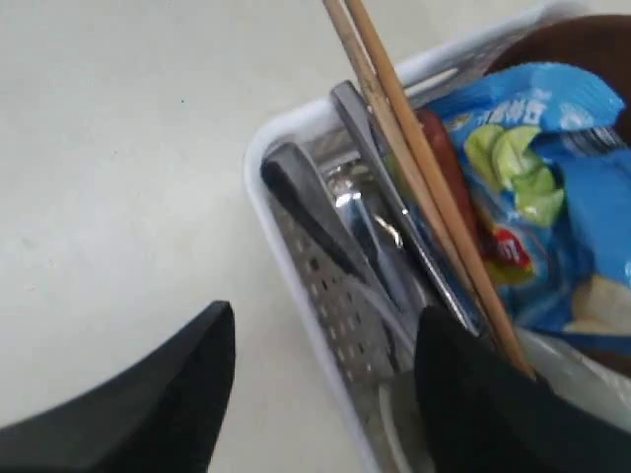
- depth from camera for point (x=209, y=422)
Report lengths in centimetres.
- 9.8 cm.
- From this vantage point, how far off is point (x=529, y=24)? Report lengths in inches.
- 6.9 in.
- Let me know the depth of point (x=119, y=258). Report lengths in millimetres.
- 240 mm.
